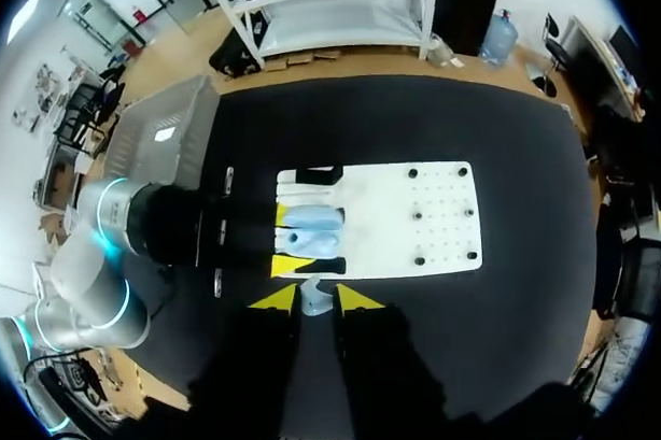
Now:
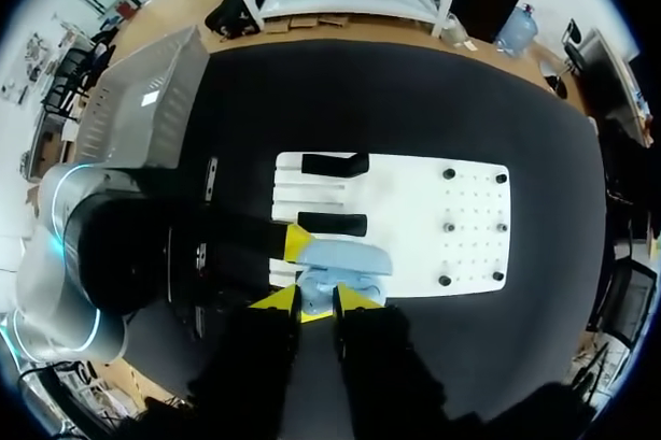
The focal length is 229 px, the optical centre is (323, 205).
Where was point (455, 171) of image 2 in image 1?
[418, 171]
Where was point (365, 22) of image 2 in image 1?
[356, 53]
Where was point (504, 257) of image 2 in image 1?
[476, 239]
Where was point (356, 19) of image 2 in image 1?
[348, 51]
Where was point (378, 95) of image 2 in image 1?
[353, 120]
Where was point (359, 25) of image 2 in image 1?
[350, 57]
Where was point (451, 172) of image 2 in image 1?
[414, 172]
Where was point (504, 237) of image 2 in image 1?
[472, 221]
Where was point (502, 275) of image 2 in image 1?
[475, 255]
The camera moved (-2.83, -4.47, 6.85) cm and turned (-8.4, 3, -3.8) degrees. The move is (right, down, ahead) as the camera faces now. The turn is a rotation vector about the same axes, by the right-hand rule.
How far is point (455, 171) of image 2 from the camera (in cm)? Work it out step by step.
Same point in image 1: (418, 171)
Lens distortion: too large to triangulate
Estimated depth ~ 23.3 cm
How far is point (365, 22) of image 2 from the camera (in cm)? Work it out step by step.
Same point in image 1: (356, 53)
Lens distortion: too large to triangulate
Estimated depth ~ 106.5 cm
